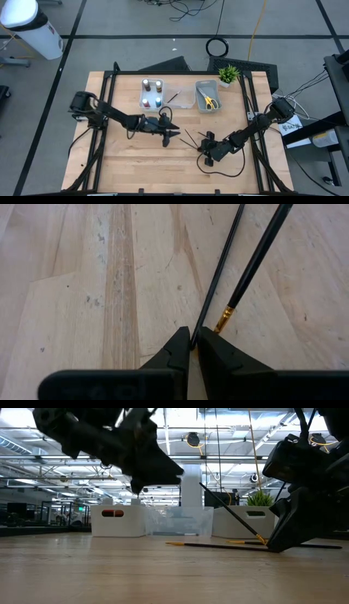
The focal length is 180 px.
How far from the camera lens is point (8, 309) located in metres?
0.097

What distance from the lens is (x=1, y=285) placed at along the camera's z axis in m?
0.101
